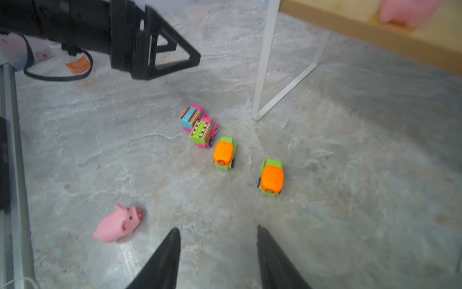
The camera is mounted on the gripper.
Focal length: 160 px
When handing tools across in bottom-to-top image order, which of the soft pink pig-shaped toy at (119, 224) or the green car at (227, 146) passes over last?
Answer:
The green car
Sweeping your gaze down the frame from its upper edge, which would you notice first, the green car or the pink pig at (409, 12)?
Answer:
The pink pig
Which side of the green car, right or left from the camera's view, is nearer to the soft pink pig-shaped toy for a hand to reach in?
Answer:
Left
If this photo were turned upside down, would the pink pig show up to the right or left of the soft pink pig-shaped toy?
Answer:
Left
